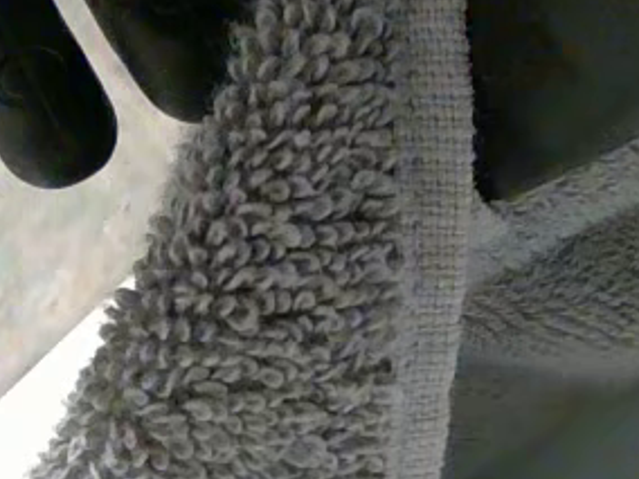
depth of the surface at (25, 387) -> roughly 23.8 in
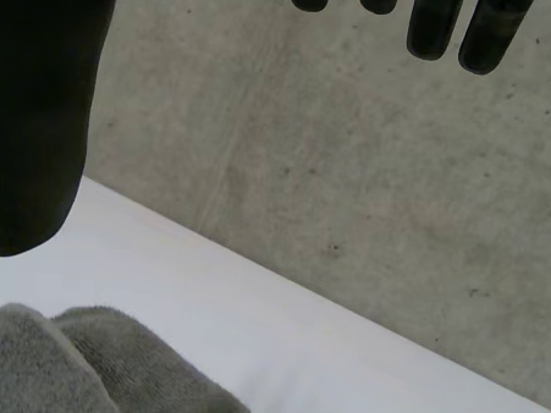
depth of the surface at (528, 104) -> roughly 24.1 in
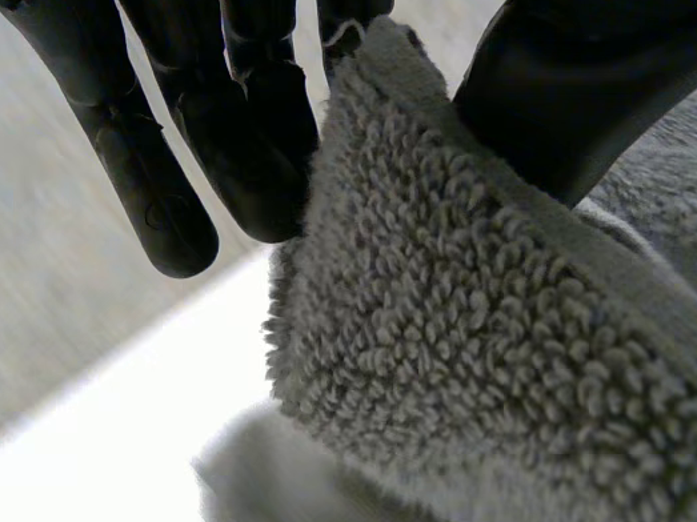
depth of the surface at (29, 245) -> roughly 21.0 in
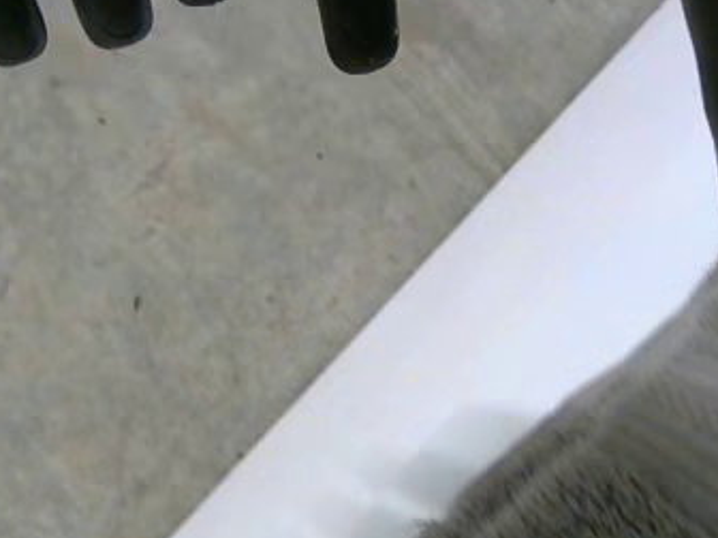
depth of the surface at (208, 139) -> roughly 18.0 in
